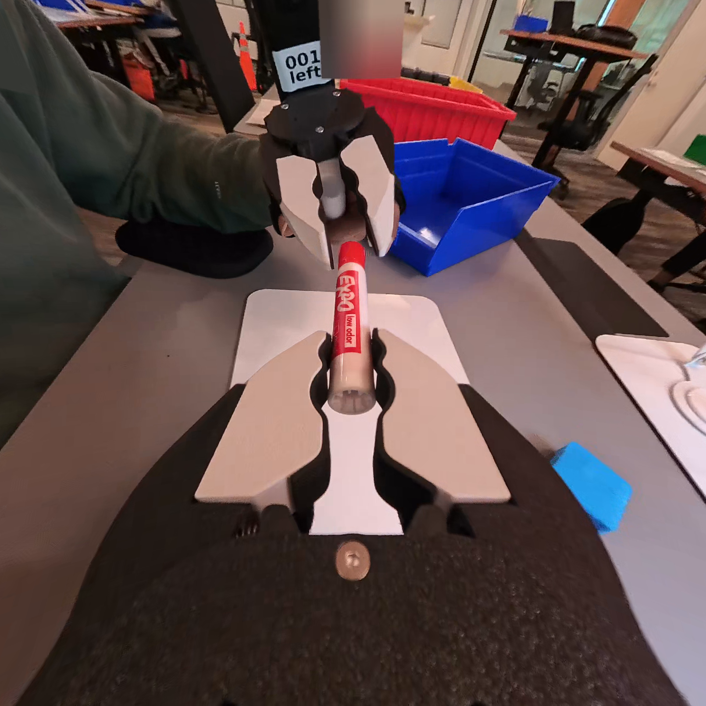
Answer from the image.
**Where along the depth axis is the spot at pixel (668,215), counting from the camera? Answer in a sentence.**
It's 3.20 meters away.

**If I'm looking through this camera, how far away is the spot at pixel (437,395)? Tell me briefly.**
0.09 meters.

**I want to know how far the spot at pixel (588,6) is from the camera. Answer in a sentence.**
It's roughly 4.33 meters from the lens.

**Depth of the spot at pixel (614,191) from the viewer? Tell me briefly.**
3.53 meters, roughly.

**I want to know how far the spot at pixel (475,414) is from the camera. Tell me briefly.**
About 0.08 meters from the camera.

